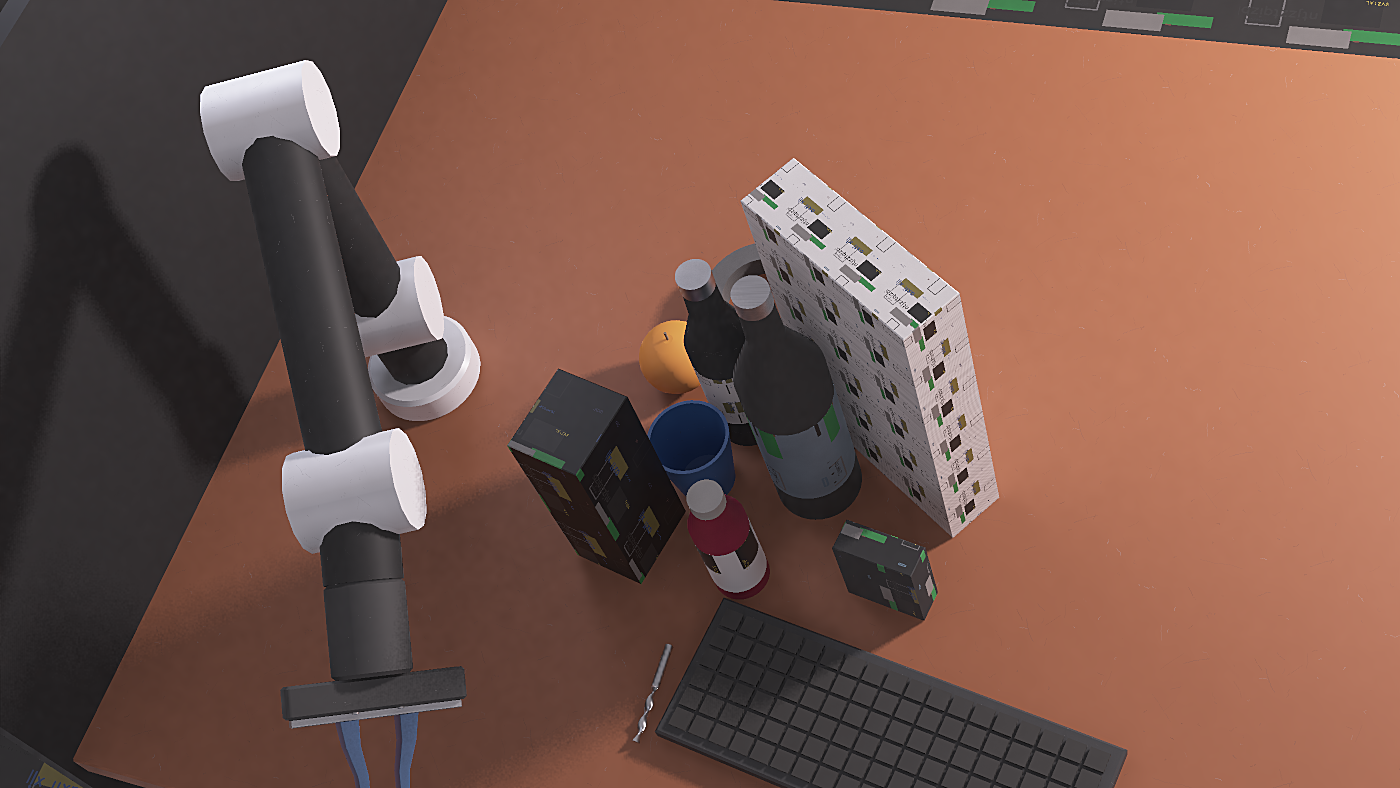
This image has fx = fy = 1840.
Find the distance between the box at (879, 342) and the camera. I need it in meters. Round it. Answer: 1.3 metres
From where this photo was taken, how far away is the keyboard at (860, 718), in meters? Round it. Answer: 1.5 metres
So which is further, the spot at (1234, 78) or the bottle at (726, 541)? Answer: the spot at (1234, 78)
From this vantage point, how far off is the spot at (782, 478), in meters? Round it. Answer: 1.5 metres
